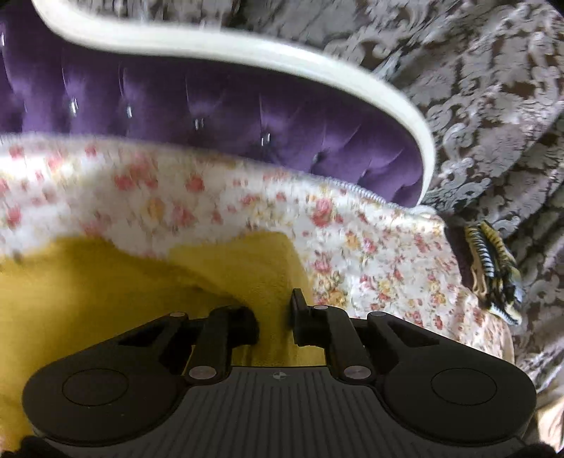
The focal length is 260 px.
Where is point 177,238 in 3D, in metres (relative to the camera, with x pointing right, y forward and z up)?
(-0.096, 0.235, -0.003)

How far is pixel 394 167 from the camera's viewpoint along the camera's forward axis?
408mm

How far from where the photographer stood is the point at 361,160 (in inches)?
15.24

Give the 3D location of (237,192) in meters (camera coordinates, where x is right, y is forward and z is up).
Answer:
(-0.049, 0.310, 0.051)

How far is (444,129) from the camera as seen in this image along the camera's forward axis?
0.421 m

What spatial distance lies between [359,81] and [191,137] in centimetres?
24.8

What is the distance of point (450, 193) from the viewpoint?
536 millimetres

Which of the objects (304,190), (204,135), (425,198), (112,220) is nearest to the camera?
(112,220)

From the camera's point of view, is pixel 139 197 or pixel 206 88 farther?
pixel 206 88

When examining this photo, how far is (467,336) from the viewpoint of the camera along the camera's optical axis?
336mm

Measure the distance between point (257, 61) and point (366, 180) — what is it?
10.36 inches

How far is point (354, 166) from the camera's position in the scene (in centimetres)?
39.2

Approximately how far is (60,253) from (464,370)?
0.827 feet

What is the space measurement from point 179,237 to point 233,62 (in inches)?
8.78

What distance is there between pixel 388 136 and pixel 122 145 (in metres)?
0.379

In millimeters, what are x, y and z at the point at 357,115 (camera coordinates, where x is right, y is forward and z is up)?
(114, 340, 173)

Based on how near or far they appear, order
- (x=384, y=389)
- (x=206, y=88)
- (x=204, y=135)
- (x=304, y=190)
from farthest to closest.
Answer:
(x=304, y=190) > (x=204, y=135) > (x=206, y=88) > (x=384, y=389)

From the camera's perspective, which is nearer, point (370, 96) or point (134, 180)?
point (134, 180)

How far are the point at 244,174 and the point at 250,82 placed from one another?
0.118m

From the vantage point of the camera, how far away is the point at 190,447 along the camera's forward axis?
3.6 cm

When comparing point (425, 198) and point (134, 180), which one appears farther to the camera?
point (425, 198)

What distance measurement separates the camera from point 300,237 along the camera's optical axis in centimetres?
30.8

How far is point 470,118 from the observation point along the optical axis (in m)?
0.396
